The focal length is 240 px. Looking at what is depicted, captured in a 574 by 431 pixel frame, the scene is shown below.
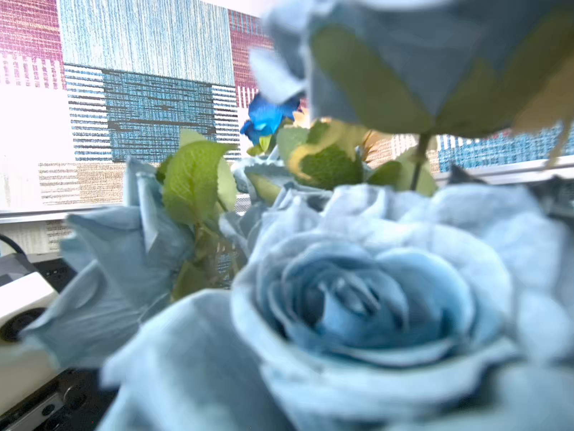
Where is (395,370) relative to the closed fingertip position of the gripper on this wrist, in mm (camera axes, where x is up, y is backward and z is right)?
(25, 55, 12)

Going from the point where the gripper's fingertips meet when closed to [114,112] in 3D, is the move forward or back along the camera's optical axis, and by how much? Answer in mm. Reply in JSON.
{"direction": "forward", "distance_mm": 547}

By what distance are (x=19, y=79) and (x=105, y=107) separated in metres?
0.149

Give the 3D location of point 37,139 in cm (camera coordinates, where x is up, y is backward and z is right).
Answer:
(16.1, -58.8, -55.6)

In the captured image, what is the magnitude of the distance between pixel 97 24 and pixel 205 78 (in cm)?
25.2

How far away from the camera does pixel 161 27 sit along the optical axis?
0.678m

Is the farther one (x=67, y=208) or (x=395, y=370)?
(x=67, y=208)

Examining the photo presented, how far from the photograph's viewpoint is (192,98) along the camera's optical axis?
2.343 ft

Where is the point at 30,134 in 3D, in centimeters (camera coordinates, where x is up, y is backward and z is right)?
(16.9, -58.3, -56.6)

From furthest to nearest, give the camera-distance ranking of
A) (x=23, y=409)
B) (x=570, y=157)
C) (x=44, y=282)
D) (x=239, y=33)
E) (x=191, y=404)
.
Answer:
(x=239, y=33), (x=570, y=157), (x=23, y=409), (x=44, y=282), (x=191, y=404)

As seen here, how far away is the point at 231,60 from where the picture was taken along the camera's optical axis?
756 millimetres

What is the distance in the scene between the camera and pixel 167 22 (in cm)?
68.4

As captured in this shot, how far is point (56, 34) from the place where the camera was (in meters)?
0.594

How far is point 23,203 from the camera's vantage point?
0.582 metres

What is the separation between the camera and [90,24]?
0.617 m

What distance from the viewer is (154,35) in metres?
0.672

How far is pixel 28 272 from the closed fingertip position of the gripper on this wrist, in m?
0.155

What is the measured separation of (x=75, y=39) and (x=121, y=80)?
0.365 feet

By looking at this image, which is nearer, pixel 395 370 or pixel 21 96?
pixel 395 370

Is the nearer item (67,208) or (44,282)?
(44,282)

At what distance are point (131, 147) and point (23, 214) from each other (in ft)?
0.818

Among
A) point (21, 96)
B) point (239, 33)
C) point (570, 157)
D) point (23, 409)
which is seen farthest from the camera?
point (239, 33)

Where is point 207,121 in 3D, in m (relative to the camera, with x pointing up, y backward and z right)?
(0.259, -0.733, -0.231)

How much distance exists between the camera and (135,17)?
0.654m

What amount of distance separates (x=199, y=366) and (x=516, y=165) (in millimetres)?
492

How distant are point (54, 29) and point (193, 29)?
0.305 m

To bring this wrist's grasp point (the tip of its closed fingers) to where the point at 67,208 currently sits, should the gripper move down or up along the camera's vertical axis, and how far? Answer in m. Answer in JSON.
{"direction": "up", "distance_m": 0.066}
